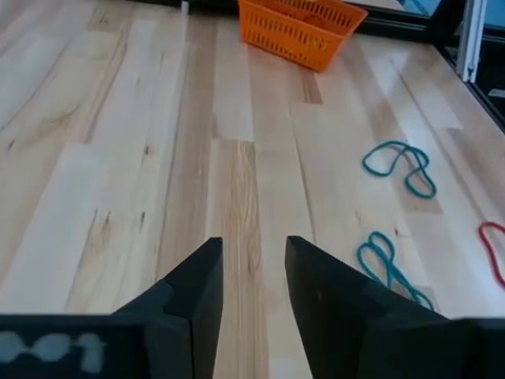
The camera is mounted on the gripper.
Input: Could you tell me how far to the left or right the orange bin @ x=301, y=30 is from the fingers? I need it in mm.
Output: 81 mm to the right
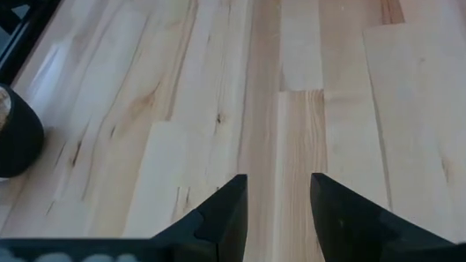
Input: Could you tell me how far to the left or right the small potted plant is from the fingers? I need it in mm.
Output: 240 mm to the left
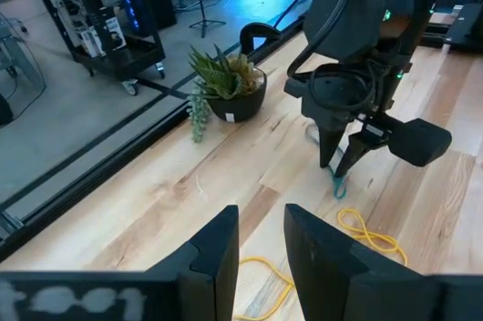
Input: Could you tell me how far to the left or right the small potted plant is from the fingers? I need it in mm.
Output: 24 mm to the left
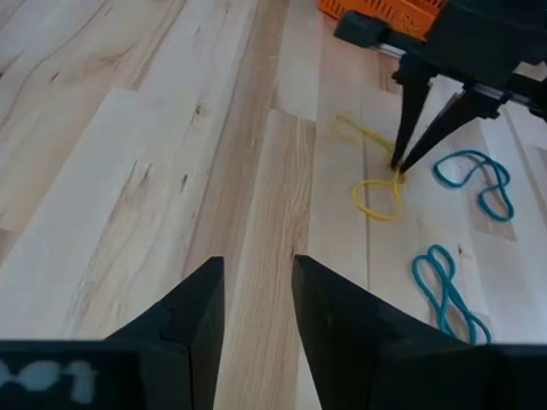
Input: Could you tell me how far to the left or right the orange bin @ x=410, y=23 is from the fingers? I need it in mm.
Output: 185 mm to the right
